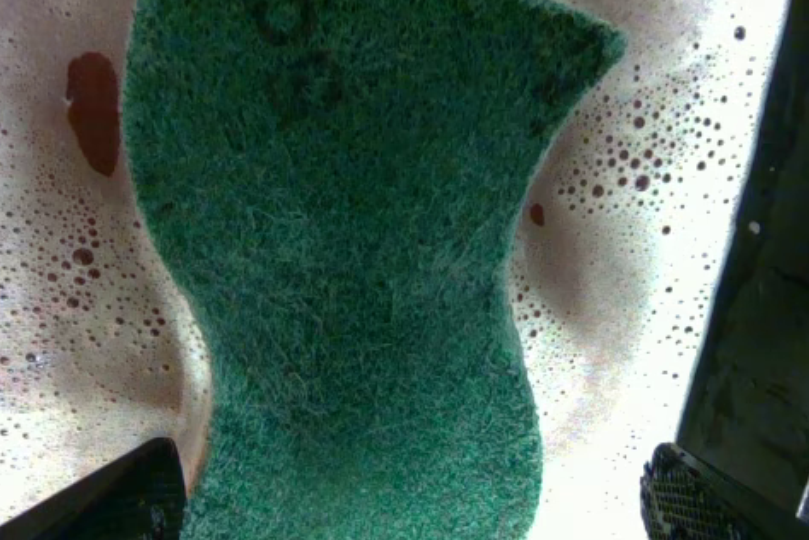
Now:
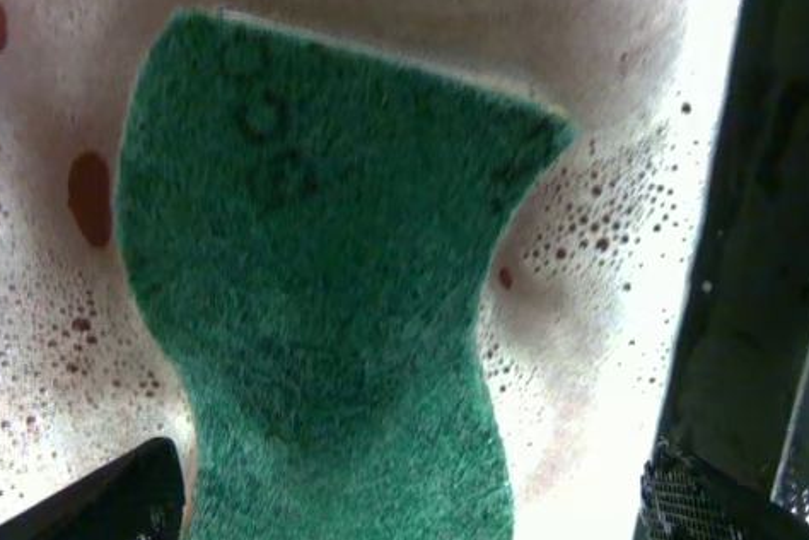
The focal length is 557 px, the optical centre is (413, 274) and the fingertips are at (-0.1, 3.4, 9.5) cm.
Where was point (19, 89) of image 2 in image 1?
out of view
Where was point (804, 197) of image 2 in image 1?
out of view
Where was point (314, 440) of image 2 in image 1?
[337, 376]
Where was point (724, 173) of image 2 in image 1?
[779, 104]
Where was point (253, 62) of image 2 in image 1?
out of view
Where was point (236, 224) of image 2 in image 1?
[254, 136]
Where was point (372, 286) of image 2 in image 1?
[402, 209]
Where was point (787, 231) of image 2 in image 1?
out of view
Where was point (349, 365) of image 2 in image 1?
[376, 296]
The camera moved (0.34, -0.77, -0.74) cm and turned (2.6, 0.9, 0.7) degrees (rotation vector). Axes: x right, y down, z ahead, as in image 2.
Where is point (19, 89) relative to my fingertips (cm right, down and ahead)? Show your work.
Match in image 1: out of view, so can't triangulate
Estimated depth ≈ 9.5 cm
Right of the camera = (x − centre x) × depth / focal length = (19 − 413) × 9.5 / 557 = -6.7 cm
Down from the camera = (y − centre y) × depth / focal length = (89 − 274) × 9.5 / 557 = -3.2 cm
Offset = (right, down, depth) − fingertips = (-6.7, -3.2, 9.5) − (-0.1, 3.4, 9.5) = (-6.6, -6.6, 0.0) cm
Between the fingers? no
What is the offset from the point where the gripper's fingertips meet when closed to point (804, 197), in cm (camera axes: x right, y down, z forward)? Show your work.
Match in image 1: out of view, so can't triangulate
Estimated depth ≈ 10.3 cm
Right of the camera = (x − centre x) × depth / focal length = (804 − 413) × 10.3 / 557 = 7.2 cm
Down from the camera = (y − centre y) × depth / focal length = (197 − 274) × 10.3 / 557 = -1.4 cm
Offset = (right, down, depth) − fingertips = (7.2, -1.4, 10.3) − (-0.1, 3.4, 9.5) = (7.3, -4.8, 0.8) cm
Between the fingers? no
